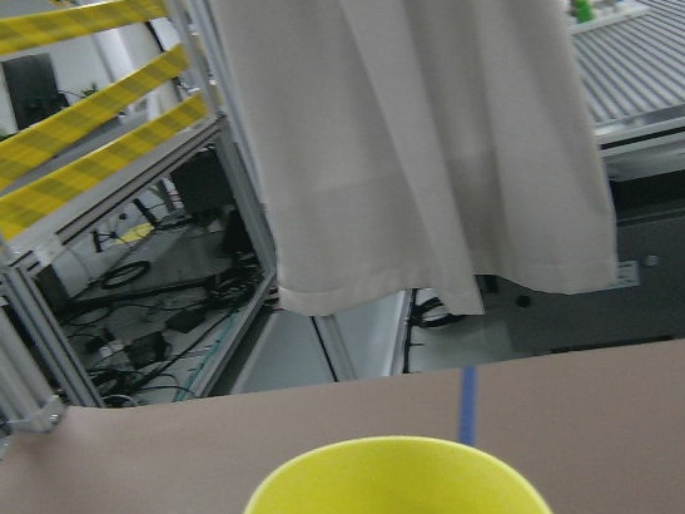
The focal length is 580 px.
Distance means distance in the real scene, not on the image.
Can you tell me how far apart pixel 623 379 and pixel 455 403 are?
10.8cm

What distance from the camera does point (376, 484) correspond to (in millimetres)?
162

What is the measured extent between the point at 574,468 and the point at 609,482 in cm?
1.9

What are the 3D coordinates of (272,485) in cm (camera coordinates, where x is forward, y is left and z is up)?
(14.4, 1.7, -5.6)

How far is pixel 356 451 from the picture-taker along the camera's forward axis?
15.8cm

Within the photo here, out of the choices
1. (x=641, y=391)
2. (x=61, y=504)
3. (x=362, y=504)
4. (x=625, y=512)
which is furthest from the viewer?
(x=61, y=504)

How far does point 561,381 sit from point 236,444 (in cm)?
23.0

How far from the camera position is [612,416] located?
1.159 feet

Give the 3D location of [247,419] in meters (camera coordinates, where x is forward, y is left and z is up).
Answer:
(0.437, 0.071, -0.121)

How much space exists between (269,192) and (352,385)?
240 millimetres

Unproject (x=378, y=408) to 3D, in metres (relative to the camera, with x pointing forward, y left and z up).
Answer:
(0.410, -0.026, -0.106)

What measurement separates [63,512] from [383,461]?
34.7 cm

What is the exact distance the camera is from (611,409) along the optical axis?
35.7 centimetres

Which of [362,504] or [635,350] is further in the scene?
[635,350]

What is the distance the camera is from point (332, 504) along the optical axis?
15.6cm

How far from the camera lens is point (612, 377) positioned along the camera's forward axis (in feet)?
1.234

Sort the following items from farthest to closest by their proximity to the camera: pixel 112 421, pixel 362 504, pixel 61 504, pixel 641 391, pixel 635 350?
pixel 112 421 > pixel 61 504 > pixel 635 350 > pixel 641 391 > pixel 362 504

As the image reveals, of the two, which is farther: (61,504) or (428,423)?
(61,504)

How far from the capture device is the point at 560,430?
0.355 meters

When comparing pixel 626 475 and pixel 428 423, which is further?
pixel 428 423

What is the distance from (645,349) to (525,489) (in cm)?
29.1

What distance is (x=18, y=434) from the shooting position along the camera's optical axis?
0.501 meters

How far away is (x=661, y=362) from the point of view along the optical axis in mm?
375
